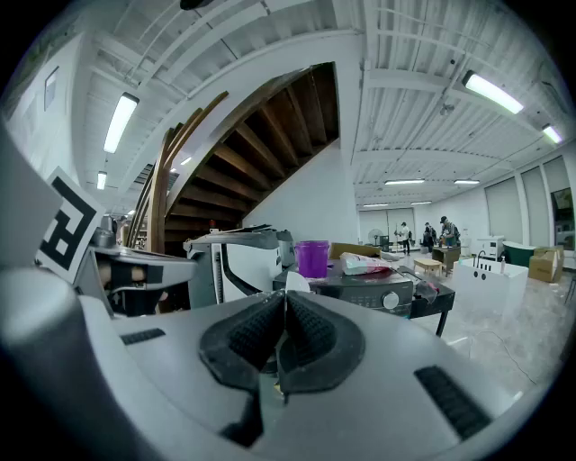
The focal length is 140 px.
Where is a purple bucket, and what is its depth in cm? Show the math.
Pixel: (312, 258)
Endpoints: (296, 259), (328, 259)
Span in the image = 328 - 296 = 32 px
Real span ~ 14.7 cm
Distance = focal length * real span / span in the image = 140 * 14.7 / 32 = 64.3 cm
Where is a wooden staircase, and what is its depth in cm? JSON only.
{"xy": [261, 135], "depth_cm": 127.0}
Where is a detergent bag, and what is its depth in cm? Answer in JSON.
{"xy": [364, 264], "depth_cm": 56.7}
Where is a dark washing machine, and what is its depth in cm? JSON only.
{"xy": [371, 290], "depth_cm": 43.0}
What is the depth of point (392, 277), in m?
0.465
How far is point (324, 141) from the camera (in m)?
1.801
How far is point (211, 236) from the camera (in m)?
0.854
